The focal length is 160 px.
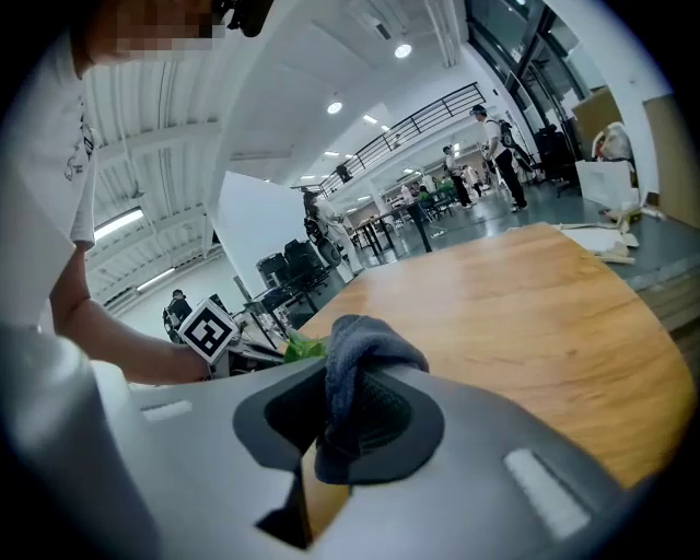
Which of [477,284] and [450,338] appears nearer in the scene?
[450,338]

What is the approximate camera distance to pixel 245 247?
9.780ft

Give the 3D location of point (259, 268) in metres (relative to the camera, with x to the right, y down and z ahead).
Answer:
(-1.720, -0.172, 3.055)

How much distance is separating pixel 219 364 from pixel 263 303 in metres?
1.456

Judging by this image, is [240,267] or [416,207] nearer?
[416,207]

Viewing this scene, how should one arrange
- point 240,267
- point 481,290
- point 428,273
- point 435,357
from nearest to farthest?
1. point 435,357
2. point 481,290
3. point 428,273
4. point 240,267

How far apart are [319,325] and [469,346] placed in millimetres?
541

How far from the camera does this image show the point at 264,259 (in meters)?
3.115

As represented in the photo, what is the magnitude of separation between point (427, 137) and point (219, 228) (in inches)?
249.11

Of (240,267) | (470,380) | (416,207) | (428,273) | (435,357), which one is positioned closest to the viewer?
(470,380)

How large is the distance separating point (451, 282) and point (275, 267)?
10.434 feet

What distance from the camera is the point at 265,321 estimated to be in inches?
96.02

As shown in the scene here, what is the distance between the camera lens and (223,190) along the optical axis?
2801 mm

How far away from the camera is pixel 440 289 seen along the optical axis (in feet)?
1.570

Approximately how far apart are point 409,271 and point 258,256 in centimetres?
325.6

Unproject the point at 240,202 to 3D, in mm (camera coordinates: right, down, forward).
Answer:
(-2322, -1620, 3069)

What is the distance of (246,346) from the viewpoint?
0.246 meters

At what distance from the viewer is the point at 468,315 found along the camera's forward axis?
324 mm

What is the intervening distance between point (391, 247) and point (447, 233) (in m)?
1.226

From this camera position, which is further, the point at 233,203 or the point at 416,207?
the point at 233,203

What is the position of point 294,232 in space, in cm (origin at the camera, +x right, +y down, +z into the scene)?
(-136.5, -117.5, 415.8)

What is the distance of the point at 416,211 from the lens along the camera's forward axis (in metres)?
1.390

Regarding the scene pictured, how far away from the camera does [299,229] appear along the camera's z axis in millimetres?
4325
